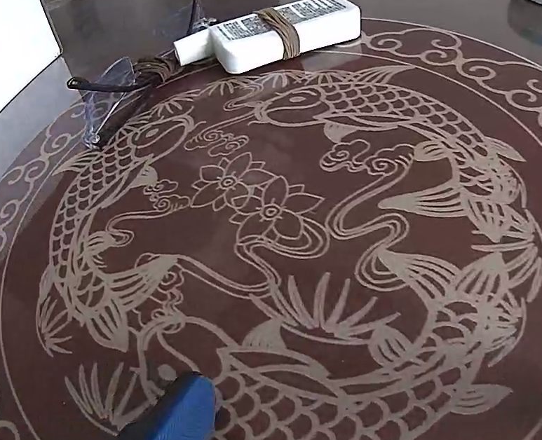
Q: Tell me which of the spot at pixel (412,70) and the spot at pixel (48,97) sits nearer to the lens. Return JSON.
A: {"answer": "spot at pixel (412,70)"}
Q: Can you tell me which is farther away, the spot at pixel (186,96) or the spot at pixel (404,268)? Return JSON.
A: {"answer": "spot at pixel (186,96)"}
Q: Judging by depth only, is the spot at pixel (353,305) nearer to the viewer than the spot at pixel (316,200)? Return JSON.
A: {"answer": true}
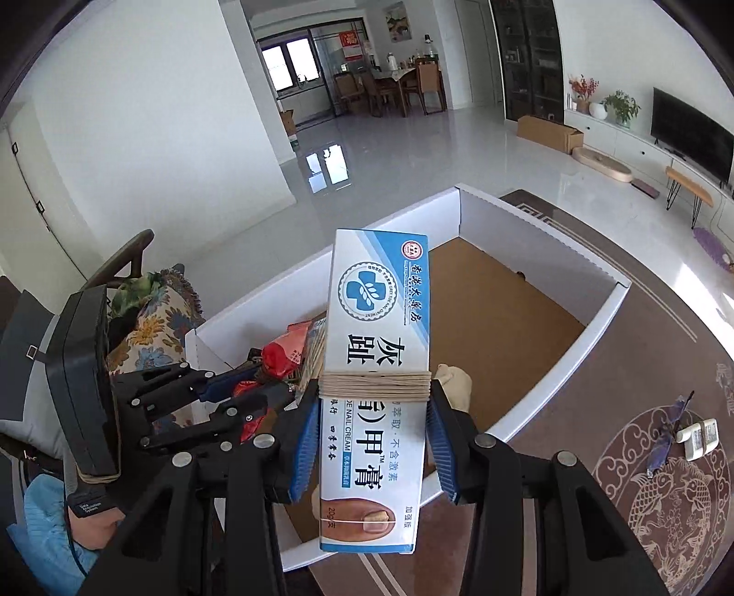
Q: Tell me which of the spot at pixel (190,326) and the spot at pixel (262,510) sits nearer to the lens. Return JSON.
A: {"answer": "spot at pixel (262,510)"}
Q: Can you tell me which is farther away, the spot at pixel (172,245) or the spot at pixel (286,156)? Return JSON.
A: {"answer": "spot at pixel (286,156)"}
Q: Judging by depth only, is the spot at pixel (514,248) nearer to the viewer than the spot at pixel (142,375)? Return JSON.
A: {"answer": false}
